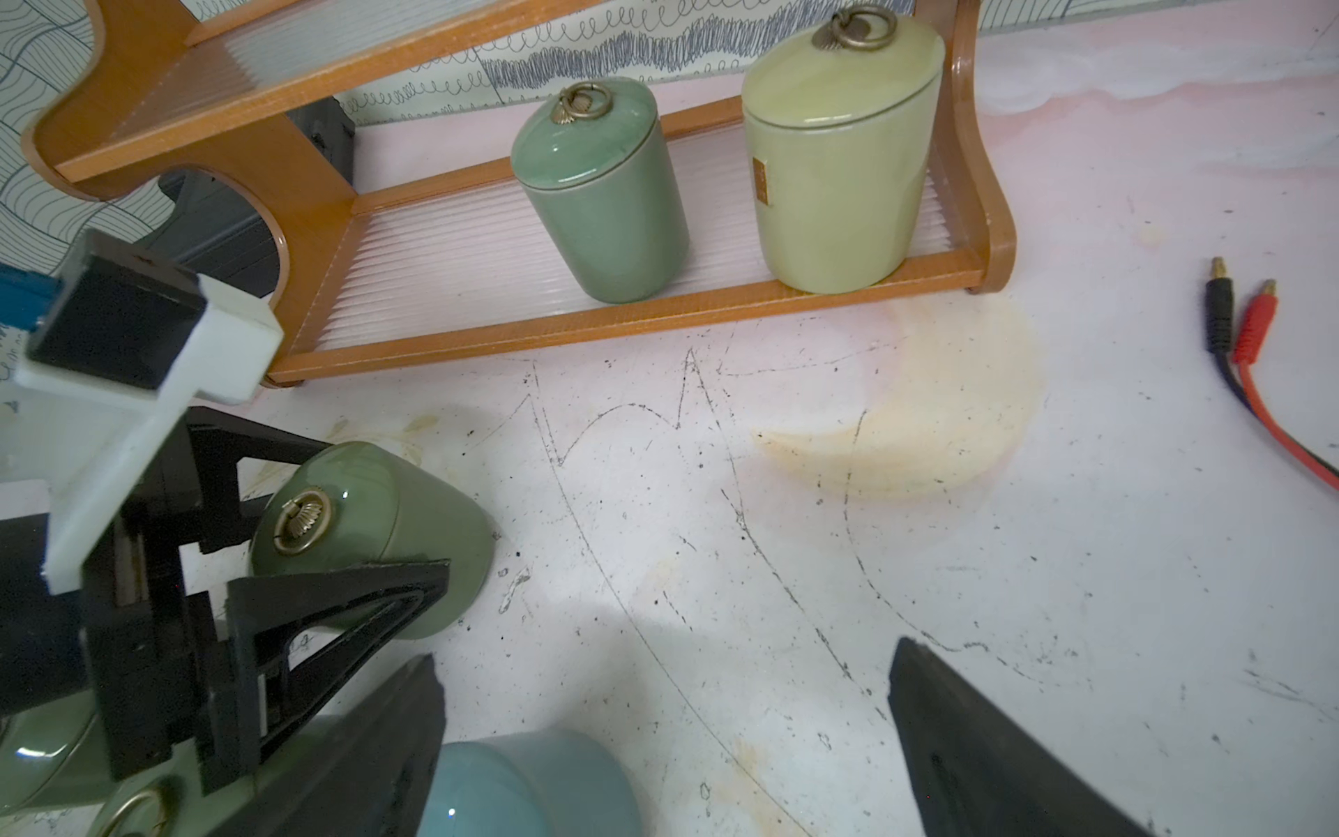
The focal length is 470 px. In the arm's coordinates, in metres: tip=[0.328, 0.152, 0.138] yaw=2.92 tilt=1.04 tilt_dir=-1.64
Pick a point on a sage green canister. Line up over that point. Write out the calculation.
Sage green canister: at (593, 167)
Where the gripper would land: (739, 702)
Error right in the picture ≈ -0.039 m
Error up in the picture ≈ 0.197 m
Picture right, in the arm's axes = (cos(yaw), sin(yaw)) = (cos(2.92), sin(2.92)) = (-0.976, 0.220)
Picture up, in the arm's axes = (-sin(yaw), cos(yaw)) = (-0.220, -0.976)
Move = error right * picture right + error up * picture up = -0.039 * (-0.976, 0.220) + 0.197 * (-0.220, -0.976) = (-0.005, -0.201) m
Target = tip + move = (0.328, 0.152) + (-0.005, -0.201) = (0.323, -0.049) m
Length of the move = sqrt((-0.005)^2 + (-0.201)^2) = 0.201 m
Lined up already (within 0.02 m)? 0.201 >= 0.02, so no
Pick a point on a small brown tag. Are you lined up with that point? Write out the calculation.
Small brown tag: at (760, 167)
Where the gripper would land: (739, 702)
Error right in the picture ≈ 0.035 m
Error up in the picture ≈ 0.188 m
Picture right, in the arm's axes = (cos(yaw), sin(yaw)) = (cos(2.92), sin(2.92)) = (-0.976, 0.220)
Picture up, in the arm's axes = (-sin(yaw), cos(yaw)) = (-0.220, -0.976)
Move = error right * picture right + error up * picture up = 0.035 * (-0.976, 0.220) + 0.188 * (-0.220, -0.976) = (-0.076, -0.176) m
Target = tip + move = (0.328, 0.152) + (-0.076, -0.176) = (0.252, -0.024) m
Length of the move = sqrt((-0.076)^2 + (-0.176)^2) = 0.192 m
Lined up (within 0.02 m)? 0.192 >= 0.02, so no
